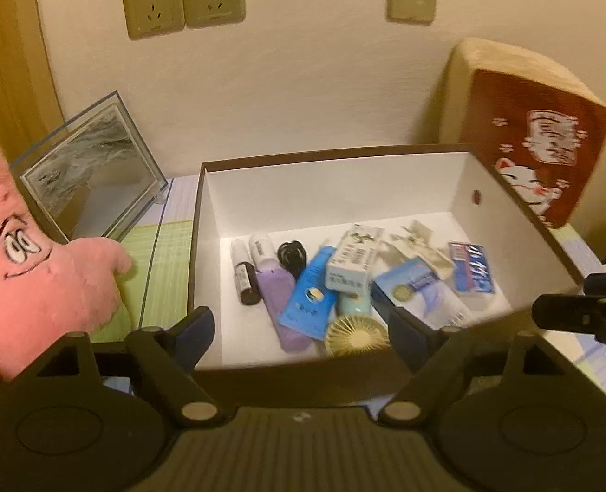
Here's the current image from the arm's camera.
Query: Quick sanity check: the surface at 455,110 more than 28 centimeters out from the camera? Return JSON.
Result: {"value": true}
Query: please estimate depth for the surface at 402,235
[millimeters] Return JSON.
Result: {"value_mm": 452}
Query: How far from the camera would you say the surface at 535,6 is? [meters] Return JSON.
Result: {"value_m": 0.423}
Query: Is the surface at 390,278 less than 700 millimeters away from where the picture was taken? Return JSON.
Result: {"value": true}
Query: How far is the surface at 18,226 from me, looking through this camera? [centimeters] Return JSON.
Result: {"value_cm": 23.3}
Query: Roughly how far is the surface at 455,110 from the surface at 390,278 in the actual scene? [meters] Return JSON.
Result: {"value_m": 0.278}
